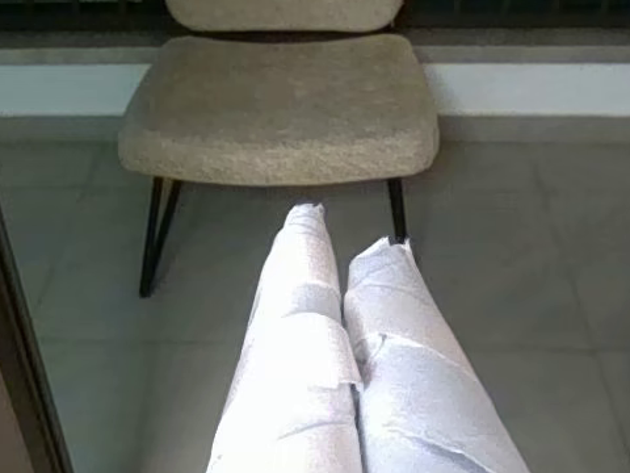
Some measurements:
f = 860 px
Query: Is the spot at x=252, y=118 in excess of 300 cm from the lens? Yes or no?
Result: No.
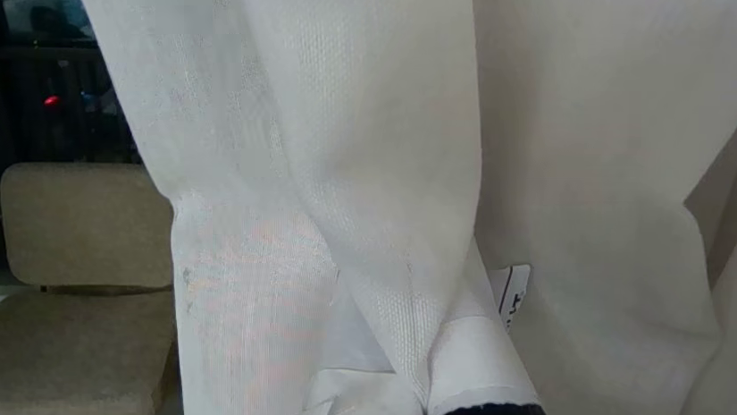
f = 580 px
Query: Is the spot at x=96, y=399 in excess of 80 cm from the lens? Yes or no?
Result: Yes.
